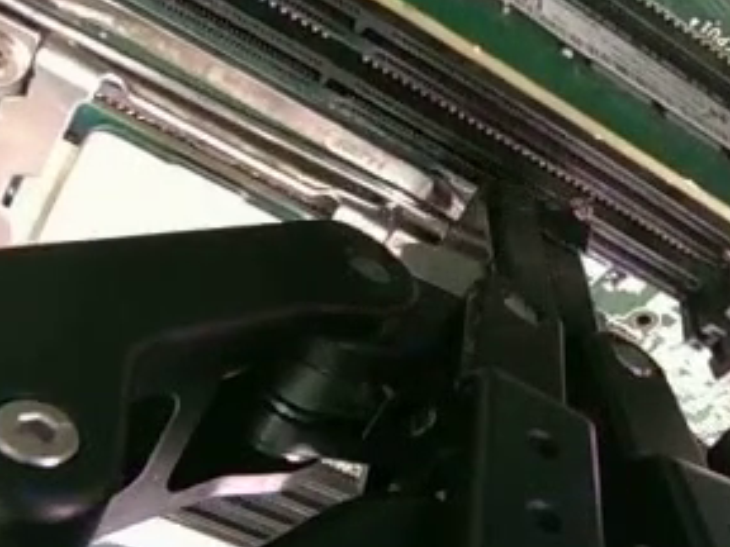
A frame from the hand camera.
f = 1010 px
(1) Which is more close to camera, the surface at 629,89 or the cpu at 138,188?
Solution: the surface at 629,89
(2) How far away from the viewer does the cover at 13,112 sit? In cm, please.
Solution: I'd estimate 15.3 cm.
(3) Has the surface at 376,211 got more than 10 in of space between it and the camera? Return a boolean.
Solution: False
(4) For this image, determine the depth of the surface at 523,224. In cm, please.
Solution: Close to 14.4 cm.
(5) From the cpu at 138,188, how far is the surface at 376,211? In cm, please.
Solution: Best guess: 3.7 cm.
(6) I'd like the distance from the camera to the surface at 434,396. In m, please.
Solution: Somewhere near 0.105 m.
